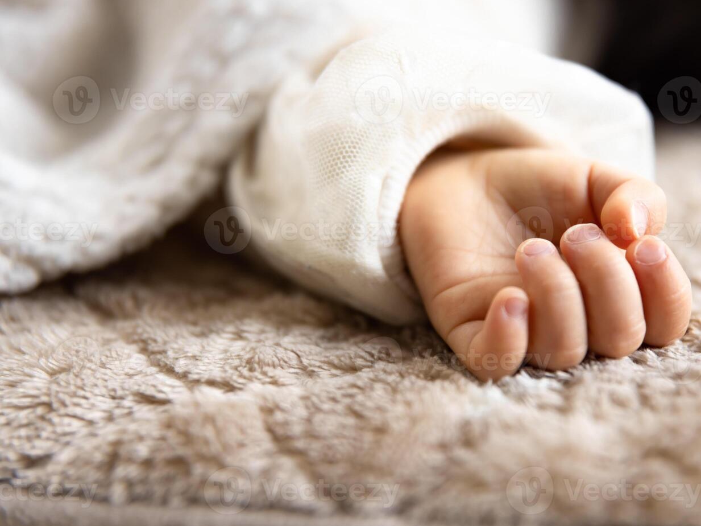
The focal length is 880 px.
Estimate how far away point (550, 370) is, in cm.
16.8
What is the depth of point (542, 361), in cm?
16.8
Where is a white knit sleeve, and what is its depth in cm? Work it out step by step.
Location: (389, 135)
Edge pixels: (245, 215), (597, 74)
Apparent size = √((597 - 245)² + (215 - 74)²) = 379 px
True size ≈ 8.5 cm
Depth = focal length × true size / apparent size = 880 × 8.5 / 379 = 19.7 cm
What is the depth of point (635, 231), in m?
0.17
